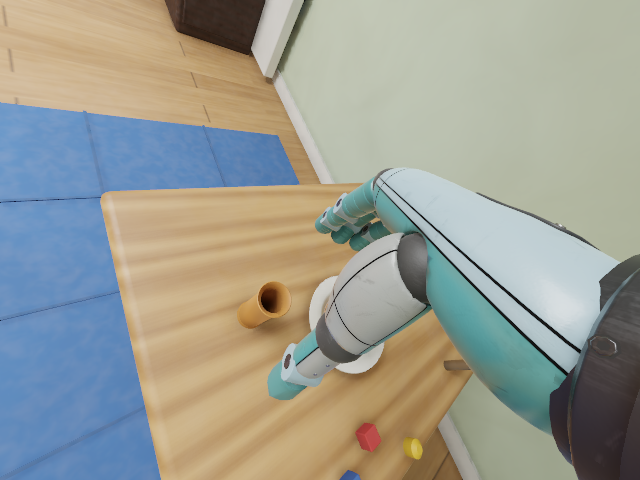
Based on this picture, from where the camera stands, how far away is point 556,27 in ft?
2.610

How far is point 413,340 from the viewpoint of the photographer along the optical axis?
1.820 feet

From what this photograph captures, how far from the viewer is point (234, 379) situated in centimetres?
33.9

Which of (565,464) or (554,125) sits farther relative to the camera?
(565,464)

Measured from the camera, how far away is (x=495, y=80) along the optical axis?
936mm

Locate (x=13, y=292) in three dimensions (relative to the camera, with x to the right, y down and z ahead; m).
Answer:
(-0.935, 0.160, 0.737)

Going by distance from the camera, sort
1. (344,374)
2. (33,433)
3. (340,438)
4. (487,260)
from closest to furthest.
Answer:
(487,260) → (340,438) → (344,374) → (33,433)

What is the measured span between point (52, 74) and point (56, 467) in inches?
59.48

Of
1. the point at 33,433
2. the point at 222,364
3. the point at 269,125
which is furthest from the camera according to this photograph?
the point at 269,125

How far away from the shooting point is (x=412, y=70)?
3.811 ft

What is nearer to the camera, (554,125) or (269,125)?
(554,125)

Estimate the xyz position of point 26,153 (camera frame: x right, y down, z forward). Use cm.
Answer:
(-109.6, -32.3, 90.3)

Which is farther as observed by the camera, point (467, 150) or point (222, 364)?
point (467, 150)

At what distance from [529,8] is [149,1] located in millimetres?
2190

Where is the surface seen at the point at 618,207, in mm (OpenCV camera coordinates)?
(942, -103, 763)

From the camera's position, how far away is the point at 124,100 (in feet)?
4.008

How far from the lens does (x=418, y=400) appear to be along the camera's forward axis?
0.489m

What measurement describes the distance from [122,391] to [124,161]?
920mm

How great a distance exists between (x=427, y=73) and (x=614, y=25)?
1.851ft

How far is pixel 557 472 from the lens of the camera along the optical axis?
39.45 inches

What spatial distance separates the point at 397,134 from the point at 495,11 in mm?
536

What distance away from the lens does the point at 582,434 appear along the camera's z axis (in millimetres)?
43

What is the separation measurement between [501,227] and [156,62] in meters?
2.005
